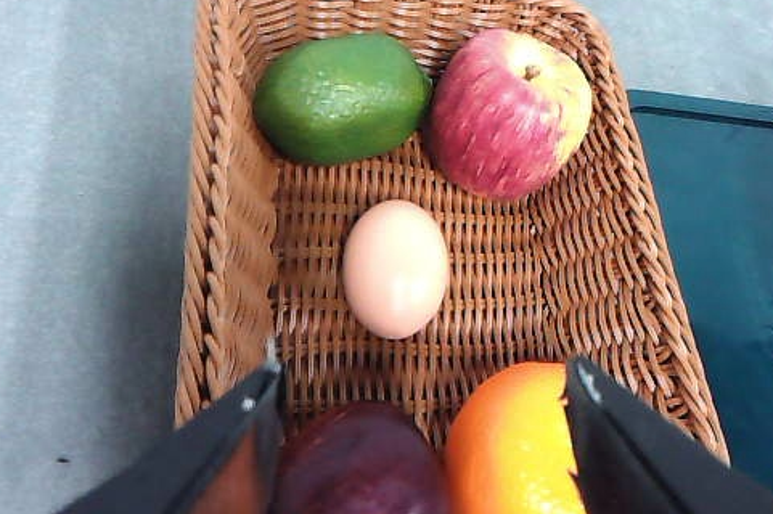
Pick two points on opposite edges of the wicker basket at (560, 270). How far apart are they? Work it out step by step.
True size ≈ 19.6 cm
Edges: (191, 184), (656, 210)
Size in pixels = √((656 - 191)² + (210 - 184)²) = 466 px
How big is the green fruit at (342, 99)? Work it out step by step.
True size ≈ 8.0 cm
Edges: (254, 112), (432, 86)
Size in pixels = √((432 - 254)² + (112 - 86)²) = 180 px
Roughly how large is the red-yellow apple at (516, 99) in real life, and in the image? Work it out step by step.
True size ≈ 7.5 cm
Edges: (467, 189), (546, 46)
Size in pixels = √((546 - 467)² + (189 - 46)²) = 163 px
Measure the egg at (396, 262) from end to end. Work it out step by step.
True size ≈ 5.8 cm
Edges: (396, 199), (396, 338)
Size in pixels = 338 - 199 = 139 px
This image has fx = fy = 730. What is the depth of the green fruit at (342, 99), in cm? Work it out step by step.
Depth = focal length · true size / size in pixels = 730 · 8.0 / 180 = 32.4 cm
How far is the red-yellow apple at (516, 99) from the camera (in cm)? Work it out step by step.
Depth = focal length · true size / size in pixels = 730 · 7.5 / 163 = 33.6 cm
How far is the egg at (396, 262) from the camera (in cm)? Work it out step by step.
Depth = focal length · true size / size in pixels = 730 · 5.8 / 139 = 30.5 cm
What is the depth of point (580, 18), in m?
0.369
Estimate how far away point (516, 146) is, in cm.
31.3
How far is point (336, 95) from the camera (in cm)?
30.1
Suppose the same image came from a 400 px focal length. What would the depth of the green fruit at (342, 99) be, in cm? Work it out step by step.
Depth = focal length · true size / size in pixels = 400 · 8.0 / 180 = 17.8 cm
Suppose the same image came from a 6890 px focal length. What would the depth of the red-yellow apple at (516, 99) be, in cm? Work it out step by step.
Depth = focal length · true size / size in pixels = 6890 · 7.5 / 163 = 317.0 cm
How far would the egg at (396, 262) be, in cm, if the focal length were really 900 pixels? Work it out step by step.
Depth = focal length · true size / size in pixels = 900 · 5.8 / 139 = 37.6 cm
